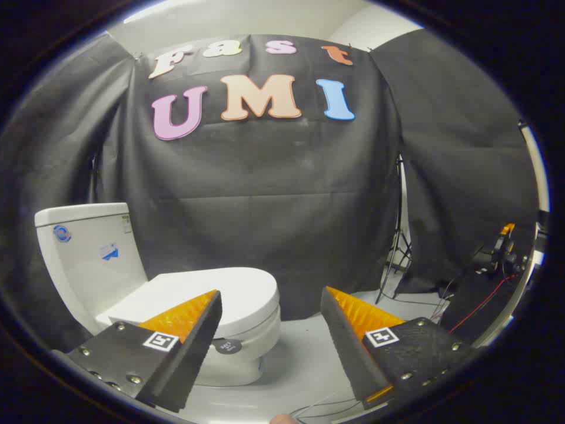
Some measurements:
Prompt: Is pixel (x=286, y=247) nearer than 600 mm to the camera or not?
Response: No

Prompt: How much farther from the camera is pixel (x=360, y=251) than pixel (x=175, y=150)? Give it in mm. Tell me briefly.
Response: Just about 189 mm.

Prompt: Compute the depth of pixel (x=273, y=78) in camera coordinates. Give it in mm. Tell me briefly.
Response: Its depth is about 853 mm.

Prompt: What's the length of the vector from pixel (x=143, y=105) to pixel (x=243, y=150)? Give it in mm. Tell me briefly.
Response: That's roughly 731 mm.

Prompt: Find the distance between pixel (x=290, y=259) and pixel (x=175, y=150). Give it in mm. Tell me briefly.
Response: roughly 820 mm

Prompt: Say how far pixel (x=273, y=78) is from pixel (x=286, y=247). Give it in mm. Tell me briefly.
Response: Around 1075 mm.

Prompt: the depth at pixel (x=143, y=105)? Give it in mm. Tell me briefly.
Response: Maybe 719 mm.

